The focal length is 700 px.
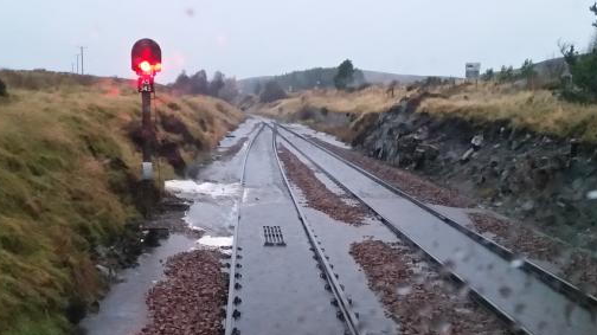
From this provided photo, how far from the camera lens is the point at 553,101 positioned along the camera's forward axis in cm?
2650

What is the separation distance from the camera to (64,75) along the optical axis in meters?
48.5

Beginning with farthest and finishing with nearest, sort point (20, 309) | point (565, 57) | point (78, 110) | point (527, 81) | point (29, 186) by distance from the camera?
point (527, 81)
point (565, 57)
point (78, 110)
point (29, 186)
point (20, 309)

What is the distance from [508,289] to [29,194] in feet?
25.5

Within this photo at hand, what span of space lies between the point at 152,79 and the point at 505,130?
13651 millimetres

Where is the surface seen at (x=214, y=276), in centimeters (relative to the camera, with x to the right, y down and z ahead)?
(-134, 175, 1124)

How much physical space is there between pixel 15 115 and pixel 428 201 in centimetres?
1133

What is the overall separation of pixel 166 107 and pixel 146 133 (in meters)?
20.5

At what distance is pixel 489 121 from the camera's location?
28.1 metres

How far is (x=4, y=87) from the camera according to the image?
19.9 m

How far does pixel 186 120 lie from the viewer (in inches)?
1521

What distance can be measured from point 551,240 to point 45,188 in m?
10.1

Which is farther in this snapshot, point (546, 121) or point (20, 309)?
point (546, 121)

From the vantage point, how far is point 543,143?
22106 millimetres

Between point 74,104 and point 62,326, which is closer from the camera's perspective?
point 62,326

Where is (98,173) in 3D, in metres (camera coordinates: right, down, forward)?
(-4.44, 0.13, 15.59)

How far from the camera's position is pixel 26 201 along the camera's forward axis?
36.2 ft

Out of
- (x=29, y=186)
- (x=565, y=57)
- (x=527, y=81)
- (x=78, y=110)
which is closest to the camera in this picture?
(x=29, y=186)

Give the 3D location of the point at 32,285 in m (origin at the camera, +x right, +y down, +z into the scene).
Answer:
(-3.35, 1.49, 8.77)

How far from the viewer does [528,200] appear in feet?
62.3

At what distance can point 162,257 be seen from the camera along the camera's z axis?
12.9 meters

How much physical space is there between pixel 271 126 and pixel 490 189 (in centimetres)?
5525

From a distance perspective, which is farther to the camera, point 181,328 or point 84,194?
point 84,194
